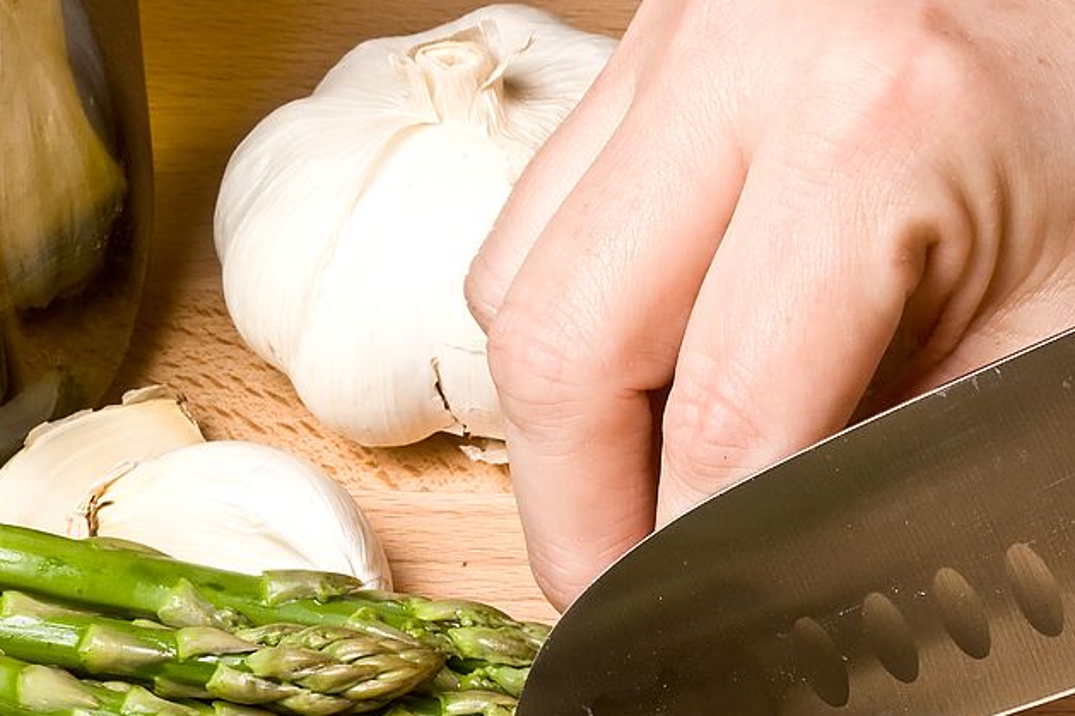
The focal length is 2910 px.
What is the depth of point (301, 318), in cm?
37.2
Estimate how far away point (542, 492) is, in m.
0.323
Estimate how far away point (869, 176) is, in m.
0.290
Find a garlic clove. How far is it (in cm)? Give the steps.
Location: (243, 511)
Endpoints: (103, 491), (376, 539)
Size in pixels = √((376 - 103)² + (539 - 491)²) = 277 px
Physical size ≈ 3.3 cm
Depth = focal length · physical size / size in pixels = 2910 · 3.3 / 277 = 34.7 cm
